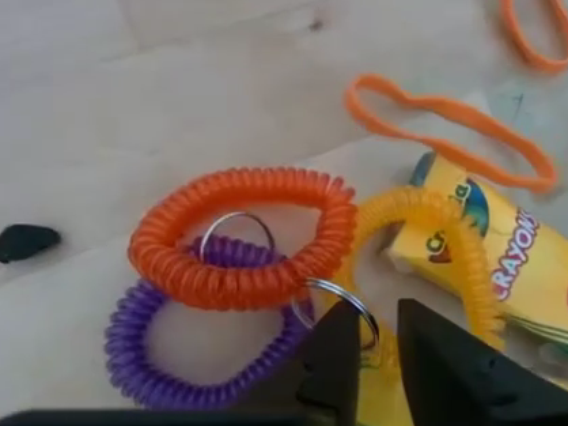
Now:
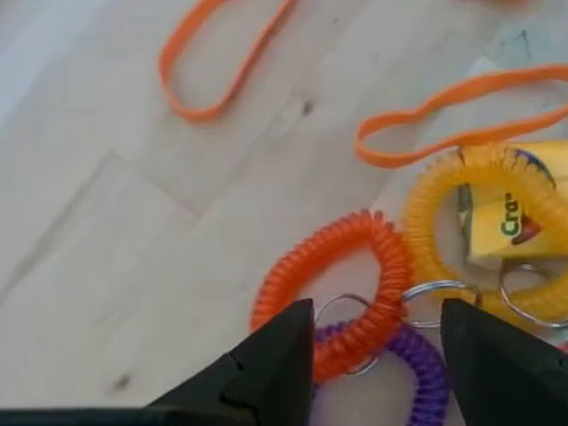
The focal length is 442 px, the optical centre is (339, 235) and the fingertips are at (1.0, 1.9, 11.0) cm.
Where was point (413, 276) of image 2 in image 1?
[343, 257]
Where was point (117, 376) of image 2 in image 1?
out of view
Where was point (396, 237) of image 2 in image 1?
[348, 209]
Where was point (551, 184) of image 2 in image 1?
[483, 229]
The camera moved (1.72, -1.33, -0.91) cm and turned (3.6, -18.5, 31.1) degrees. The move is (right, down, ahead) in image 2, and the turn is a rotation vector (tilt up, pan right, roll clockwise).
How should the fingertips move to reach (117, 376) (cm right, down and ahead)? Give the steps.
In image 1: out of view, so can't triangulate
Depth by eye ≈ 14.7 cm
Right of the camera = (x − centre x) × depth / focal length = (117 − 339) × 14.7 / 442 = -7.4 cm
Down from the camera = (y − centre y) × depth / focal length = (376 − 235) × 14.7 / 442 = 4.7 cm
Offset = (right, down, depth) − fingertips = (-7.4, 4.7, 14.7) − (1.0, 1.9, 11.0) = (-8.4, 2.8, 3.7) cm
Between the fingers? no
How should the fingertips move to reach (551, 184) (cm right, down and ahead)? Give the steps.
In image 1: (483, 229)
Lens distortion: small
Corrected for the turn = (483, 229) rotated by (-3.6, 18.5, -31.1) degrees = (635, 129)
Disparity in x = 635 − 551 = 84 px
Pixels from centre = 635 − 339 = 296 px
Depth = (focal length × move right − pixels from centre × move ahead) / disparity = (442 × 1.72 − 296 × (-0.91)) / 84 = (760.24 − (-269.36)) / 84 = 1029.6 / 84 = 12.3 cm
Right of the camera = (x − centre x) × depth / focal length = (551 − 339) × 12.3 / 442 = 5.9 cm
Down from the camera = (y − centre y) × depth / focal length = (184 − 235) × 12.3 / 442 = -1.4 cm
Offset = (right, down, depth) − fingertips = (5.9, -1.4, 12.3) − (1.0, 1.9, 11.0) = (4.9, -3.3, 1.3) cm
Between the fingers? no
